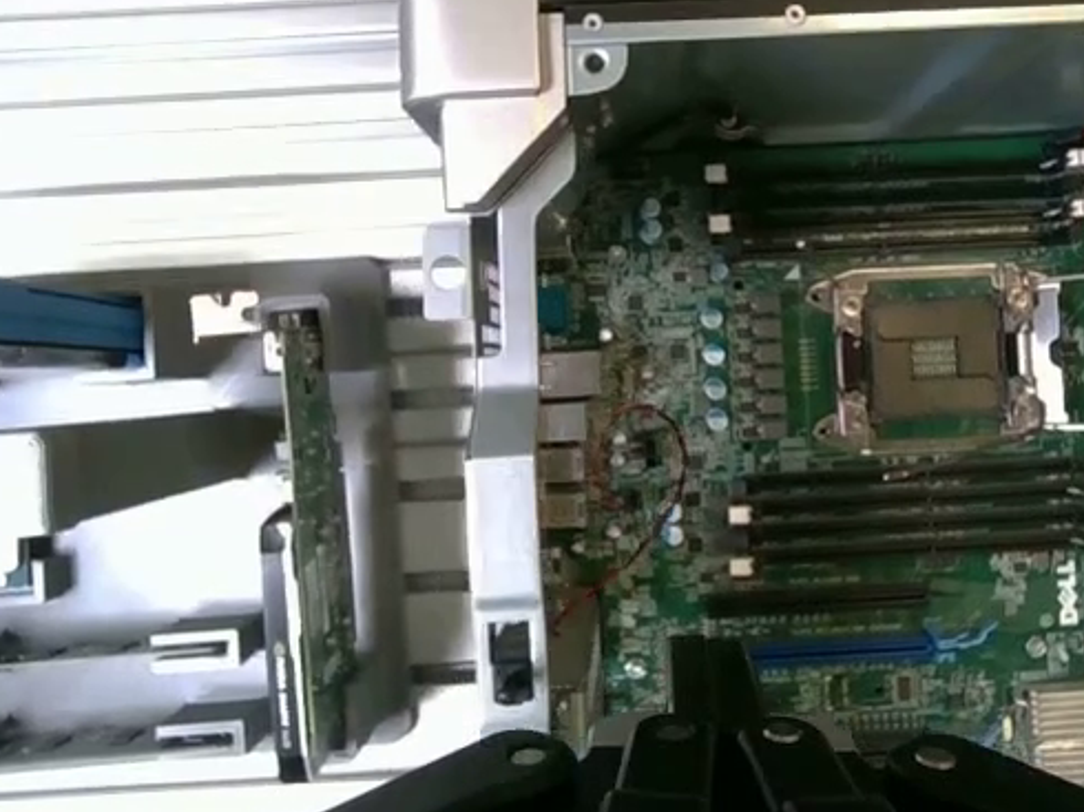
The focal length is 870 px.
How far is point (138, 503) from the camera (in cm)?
28.4
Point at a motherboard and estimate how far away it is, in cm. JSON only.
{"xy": [877, 432], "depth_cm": 36.1}
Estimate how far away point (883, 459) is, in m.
0.360
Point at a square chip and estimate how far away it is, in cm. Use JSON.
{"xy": [932, 350], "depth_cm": 36.2}
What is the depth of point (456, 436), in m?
0.382
